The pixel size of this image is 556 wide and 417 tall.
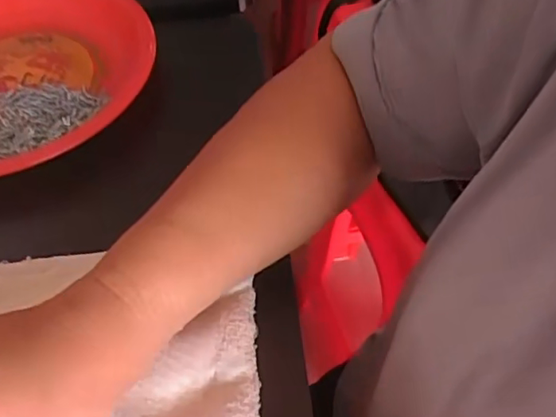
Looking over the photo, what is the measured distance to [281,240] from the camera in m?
0.296

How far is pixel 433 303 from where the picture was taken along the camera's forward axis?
25.8cm

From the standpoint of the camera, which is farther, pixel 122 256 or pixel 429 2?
pixel 429 2

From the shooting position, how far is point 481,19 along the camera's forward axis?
25.5cm

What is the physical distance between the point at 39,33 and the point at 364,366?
381mm

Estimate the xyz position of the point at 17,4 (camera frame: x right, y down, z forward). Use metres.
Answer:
(-0.218, -0.169, 0.490)

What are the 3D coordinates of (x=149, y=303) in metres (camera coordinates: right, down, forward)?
(-0.052, 0.039, 0.234)

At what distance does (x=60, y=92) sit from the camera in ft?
1.406

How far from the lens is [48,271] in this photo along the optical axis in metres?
0.330

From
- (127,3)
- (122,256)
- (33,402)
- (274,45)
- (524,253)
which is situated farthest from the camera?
(274,45)

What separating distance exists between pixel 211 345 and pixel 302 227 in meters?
0.077

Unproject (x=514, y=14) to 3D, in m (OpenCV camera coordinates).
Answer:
(0.094, -0.077, 0.242)

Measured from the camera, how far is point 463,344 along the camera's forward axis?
23.1cm

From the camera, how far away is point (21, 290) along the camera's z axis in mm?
323

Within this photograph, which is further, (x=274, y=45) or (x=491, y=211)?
(x=274, y=45)

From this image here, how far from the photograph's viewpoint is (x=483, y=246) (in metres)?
0.244

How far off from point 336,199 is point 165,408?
0.465 ft

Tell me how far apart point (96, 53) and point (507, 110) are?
0.318 meters

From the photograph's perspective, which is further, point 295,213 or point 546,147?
point 295,213

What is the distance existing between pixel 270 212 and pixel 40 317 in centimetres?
12.0

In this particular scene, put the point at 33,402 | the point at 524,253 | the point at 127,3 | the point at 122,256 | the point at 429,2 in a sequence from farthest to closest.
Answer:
the point at 127,3 → the point at 429,2 → the point at 122,256 → the point at 524,253 → the point at 33,402

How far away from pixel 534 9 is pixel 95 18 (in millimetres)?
349

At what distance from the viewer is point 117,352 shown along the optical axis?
0.697ft
